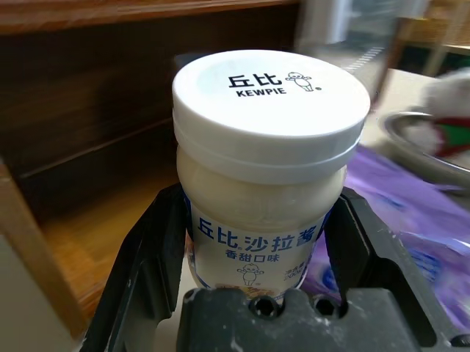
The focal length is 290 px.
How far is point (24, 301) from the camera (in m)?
0.124
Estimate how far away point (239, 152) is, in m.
0.060
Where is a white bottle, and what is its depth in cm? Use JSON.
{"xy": [268, 121], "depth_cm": 6.1}
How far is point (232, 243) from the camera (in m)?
0.081
